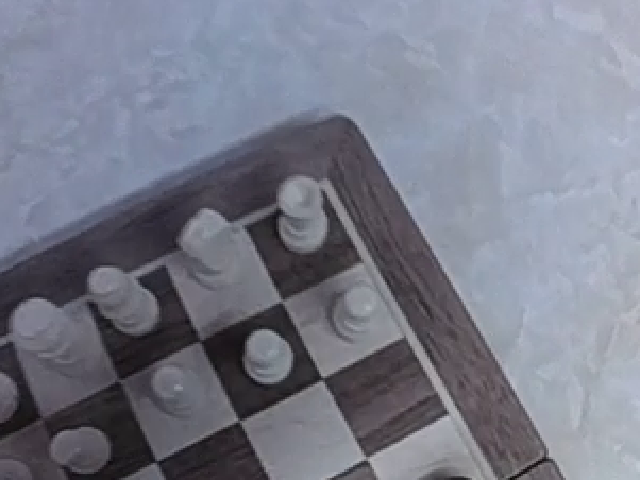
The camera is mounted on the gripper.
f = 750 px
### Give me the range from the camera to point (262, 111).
11.9 inches

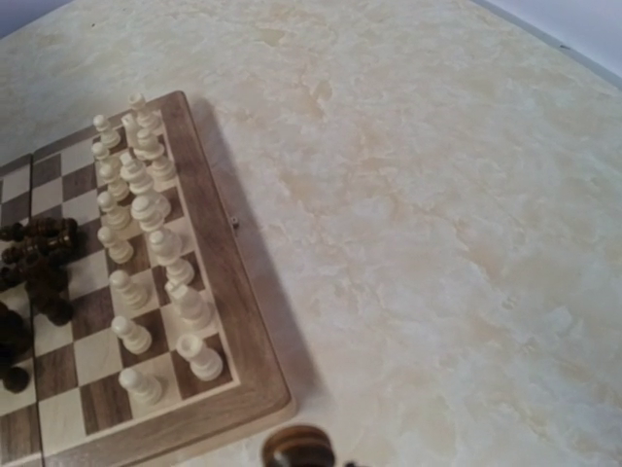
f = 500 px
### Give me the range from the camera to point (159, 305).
11.4 inches

